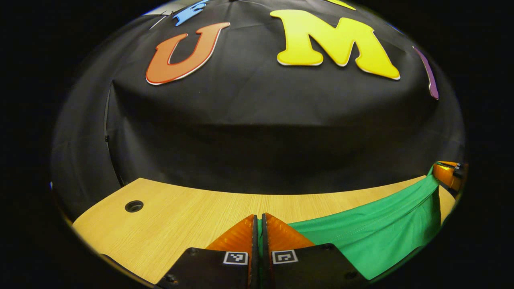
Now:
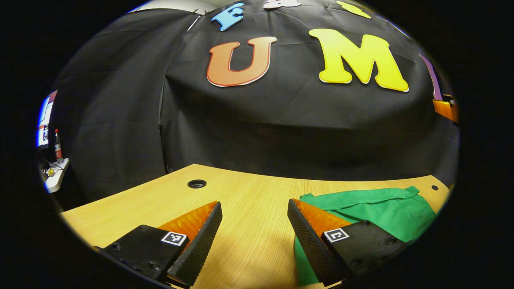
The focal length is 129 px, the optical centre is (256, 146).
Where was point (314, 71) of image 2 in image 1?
[271, 53]
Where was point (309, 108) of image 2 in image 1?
[261, 101]
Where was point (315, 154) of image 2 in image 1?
[273, 160]
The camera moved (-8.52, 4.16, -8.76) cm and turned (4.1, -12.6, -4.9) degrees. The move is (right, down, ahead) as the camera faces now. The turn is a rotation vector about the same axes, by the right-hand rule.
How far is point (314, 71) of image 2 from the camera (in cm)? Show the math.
Match in image 1: (271, 53)
Lens distortion: too large to triangulate
Depth ≈ 34.7 cm
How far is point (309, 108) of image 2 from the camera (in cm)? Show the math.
Match in image 1: (261, 101)
Lens distortion: too large to triangulate
Depth ≈ 37.2 cm
